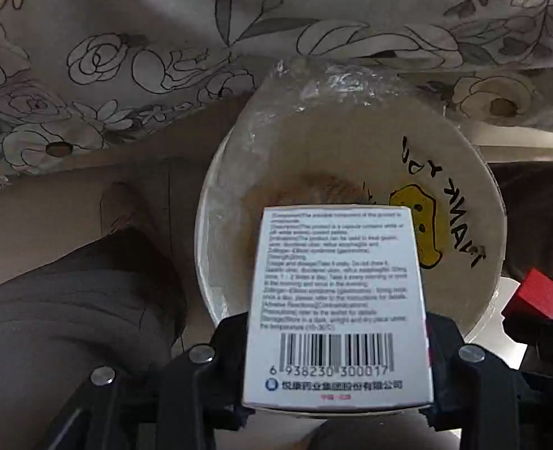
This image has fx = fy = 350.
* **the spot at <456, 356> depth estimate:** 7 centimetres
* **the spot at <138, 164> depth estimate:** 50 centimetres
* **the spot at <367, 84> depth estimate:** 21 centimetres
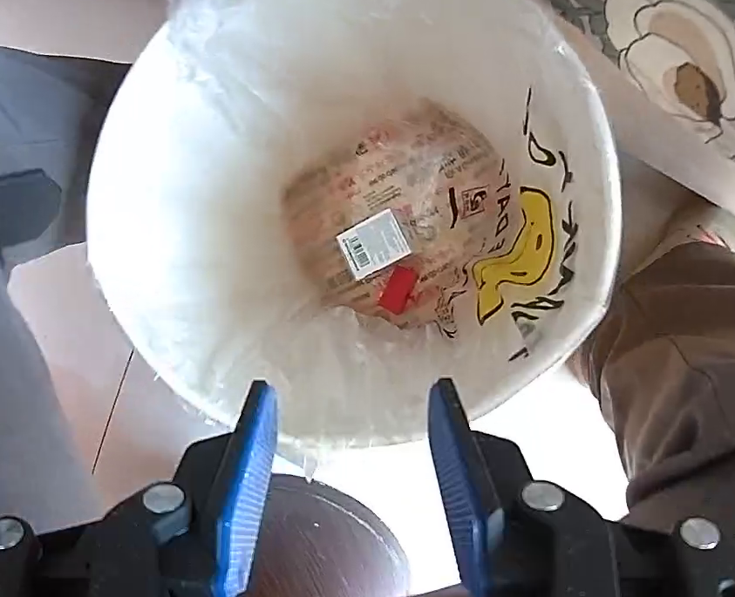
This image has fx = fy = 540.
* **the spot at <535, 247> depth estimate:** 30 centimetres
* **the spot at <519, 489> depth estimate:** 8 centimetres
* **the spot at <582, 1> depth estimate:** 17 centimetres
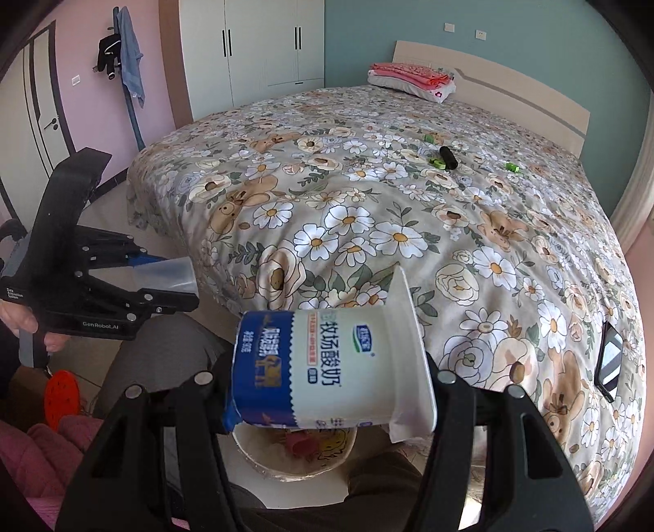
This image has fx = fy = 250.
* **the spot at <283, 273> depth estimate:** 34 centimetres
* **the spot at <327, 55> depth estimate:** 202 centimetres
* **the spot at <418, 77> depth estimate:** 130 centimetres
